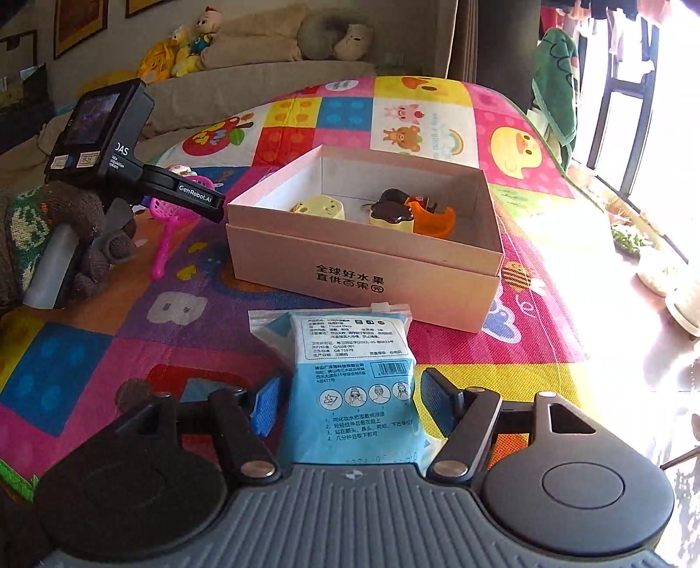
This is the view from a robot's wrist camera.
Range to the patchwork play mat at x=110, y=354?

7.5 in.

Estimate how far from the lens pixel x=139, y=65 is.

46.6 in.

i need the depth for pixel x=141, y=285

9.9 in.

